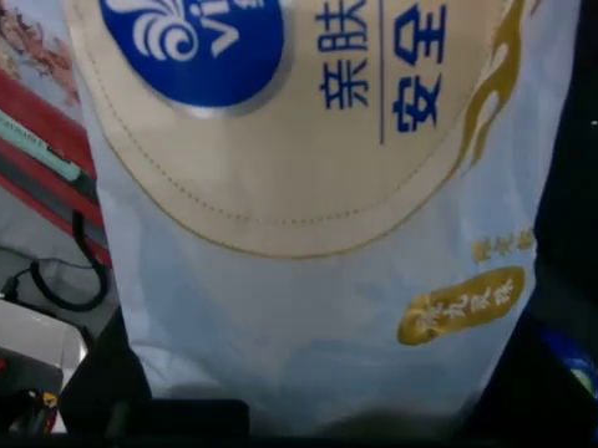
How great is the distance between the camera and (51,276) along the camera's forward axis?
41.89 inches

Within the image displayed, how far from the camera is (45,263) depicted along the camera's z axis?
1.07m

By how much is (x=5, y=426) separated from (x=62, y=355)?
0.17 meters

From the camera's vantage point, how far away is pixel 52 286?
1.06 meters

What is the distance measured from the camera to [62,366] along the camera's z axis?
0.86 m

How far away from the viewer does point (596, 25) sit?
34.9 centimetres

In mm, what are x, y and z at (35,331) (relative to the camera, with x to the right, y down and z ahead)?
(-569, 233, 857)

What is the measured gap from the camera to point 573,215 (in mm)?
391

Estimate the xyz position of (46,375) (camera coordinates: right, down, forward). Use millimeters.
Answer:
(-536, 322, 845)

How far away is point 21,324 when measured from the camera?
0.85 m

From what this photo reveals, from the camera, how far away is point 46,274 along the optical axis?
3.488 feet

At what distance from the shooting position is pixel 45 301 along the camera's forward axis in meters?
1.06

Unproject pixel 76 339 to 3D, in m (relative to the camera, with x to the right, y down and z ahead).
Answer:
(-0.485, 0.252, 0.873)

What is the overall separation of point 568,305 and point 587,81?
0.639 feet
